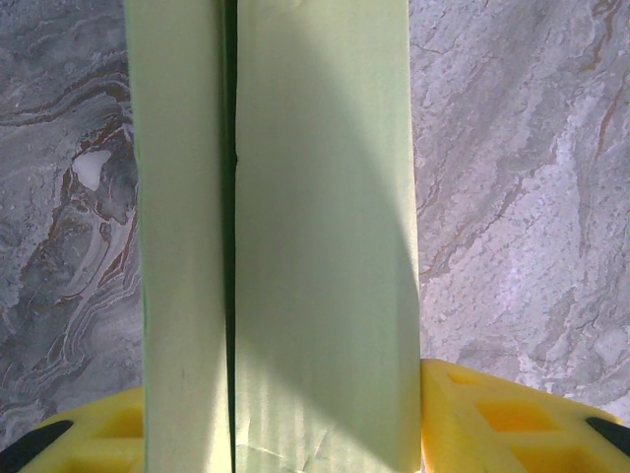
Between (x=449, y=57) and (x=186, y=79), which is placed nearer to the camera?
(x=186, y=79)

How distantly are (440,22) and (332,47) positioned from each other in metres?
0.133

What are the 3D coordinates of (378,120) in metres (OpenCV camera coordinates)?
(0.012, -0.024, 0.081)

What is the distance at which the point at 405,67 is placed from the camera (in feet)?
0.269

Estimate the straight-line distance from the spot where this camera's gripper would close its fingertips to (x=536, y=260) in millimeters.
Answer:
132

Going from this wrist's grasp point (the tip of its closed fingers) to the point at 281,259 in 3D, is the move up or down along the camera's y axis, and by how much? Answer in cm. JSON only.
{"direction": "up", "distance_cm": 3.0}

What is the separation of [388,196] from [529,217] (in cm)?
12.8

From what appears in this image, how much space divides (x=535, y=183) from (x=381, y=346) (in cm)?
14.0

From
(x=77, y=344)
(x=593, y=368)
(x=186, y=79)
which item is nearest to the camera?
(x=186, y=79)

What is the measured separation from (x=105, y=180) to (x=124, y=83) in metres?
0.051

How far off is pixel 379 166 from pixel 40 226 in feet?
0.646

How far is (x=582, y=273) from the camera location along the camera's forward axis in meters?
0.175

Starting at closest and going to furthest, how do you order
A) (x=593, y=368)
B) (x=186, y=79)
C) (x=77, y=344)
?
(x=186, y=79), (x=593, y=368), (x=77, y=344)

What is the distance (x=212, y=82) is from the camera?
73 millimetres

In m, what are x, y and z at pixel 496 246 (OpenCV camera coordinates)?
(0.082, 0.005, 0.179)

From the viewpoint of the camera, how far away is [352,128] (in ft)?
0.263

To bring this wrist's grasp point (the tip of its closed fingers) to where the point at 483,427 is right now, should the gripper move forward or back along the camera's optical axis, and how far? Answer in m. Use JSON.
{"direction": "back", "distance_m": 0.032}

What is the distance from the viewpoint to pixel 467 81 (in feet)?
0.596

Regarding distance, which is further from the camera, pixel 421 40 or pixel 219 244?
pixel 421 40

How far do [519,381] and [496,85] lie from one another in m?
0.139

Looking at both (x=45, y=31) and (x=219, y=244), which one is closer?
(x=219, y=244)

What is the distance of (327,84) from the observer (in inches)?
3.15

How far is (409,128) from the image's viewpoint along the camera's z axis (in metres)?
0.082

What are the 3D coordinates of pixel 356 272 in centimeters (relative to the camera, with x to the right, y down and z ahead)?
(0.8, 0.7, 8.0)

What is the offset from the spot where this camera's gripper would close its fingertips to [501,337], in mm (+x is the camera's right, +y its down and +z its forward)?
(83, 11, 85)

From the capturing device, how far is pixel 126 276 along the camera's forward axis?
194 mm

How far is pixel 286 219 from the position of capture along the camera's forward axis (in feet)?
0.258
